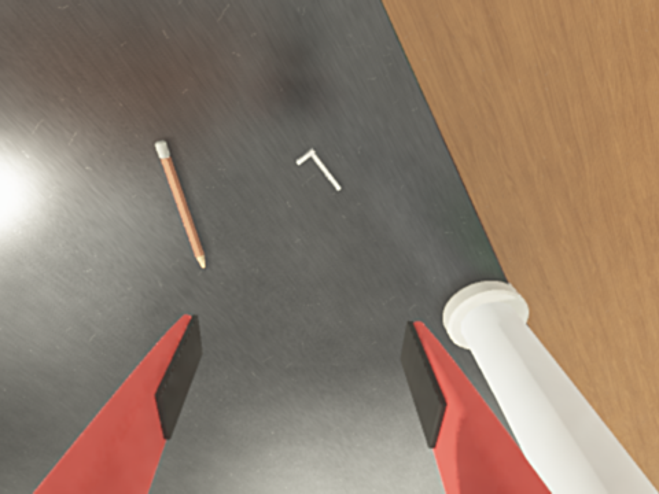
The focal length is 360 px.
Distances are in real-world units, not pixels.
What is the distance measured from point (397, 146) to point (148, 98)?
0.23m

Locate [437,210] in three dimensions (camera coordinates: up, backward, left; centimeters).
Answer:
(3.7, -38.1, -10.7)

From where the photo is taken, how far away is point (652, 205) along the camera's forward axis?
1.36 metres

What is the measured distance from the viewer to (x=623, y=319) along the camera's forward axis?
1626mm

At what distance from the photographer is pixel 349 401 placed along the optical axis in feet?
1.71

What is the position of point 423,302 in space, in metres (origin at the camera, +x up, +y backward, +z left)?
(-0.065, -0.440, -0.108)

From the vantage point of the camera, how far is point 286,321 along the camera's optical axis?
1.439ft

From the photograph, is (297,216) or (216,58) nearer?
(216,58)

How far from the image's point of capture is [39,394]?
0.47 metres

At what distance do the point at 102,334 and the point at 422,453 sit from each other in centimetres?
50.9

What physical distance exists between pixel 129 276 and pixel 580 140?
1.35m

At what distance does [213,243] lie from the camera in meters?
0.38

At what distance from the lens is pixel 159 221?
1.180 feet

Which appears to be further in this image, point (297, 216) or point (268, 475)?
point (268, 475)

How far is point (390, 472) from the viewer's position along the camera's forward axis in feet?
2.03

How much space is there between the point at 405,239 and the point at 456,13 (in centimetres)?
90.8

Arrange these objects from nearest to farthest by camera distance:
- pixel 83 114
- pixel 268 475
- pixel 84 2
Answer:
pixel 84 2 → pixel 83 114 → pixel 268 475
